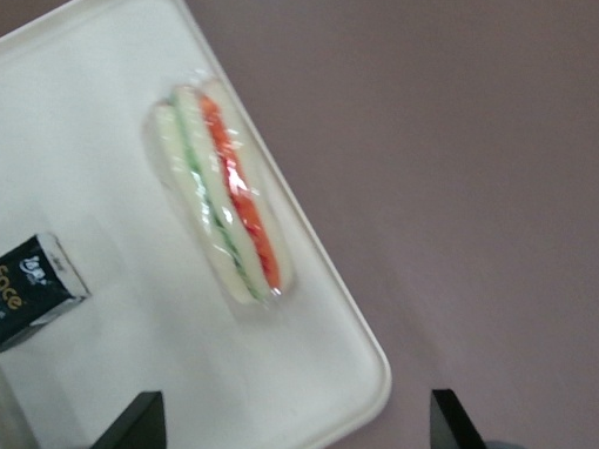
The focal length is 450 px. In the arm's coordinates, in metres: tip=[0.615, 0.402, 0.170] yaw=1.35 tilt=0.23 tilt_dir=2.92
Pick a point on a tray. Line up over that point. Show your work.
Tray: pixel (263, 386)
Spot straight below the gripper: (319, 337)
Offset right in the picture: about -0.040 m
Offset up in the picture: about -0.035 m
Picture right, in the arm's axes = (cos(yaw), sin(yaw)) = (cos(1.35), sin(1.35)) = (0.219, 0.976)
Picture up, in the arm's axes = (-sin(yaw), cos(yaw)) = (-0.976, 0.219)
Move = offset right * picture right + offset up * picture up = -0.040 * (0.219, 0.976) + (-0.035) * (-0.976, 0.219) = (0.025, -0.047) m
Target = tip + move = (0.615, 0.402) + (0.025, -0.047) = (0.640, 0.355) m
Distance to move = sqrt(0.025^2 + (-0.047)^2) = 0.053 m
Already lined up (within 0.02 m)? 0.053 >= 0.02, so no
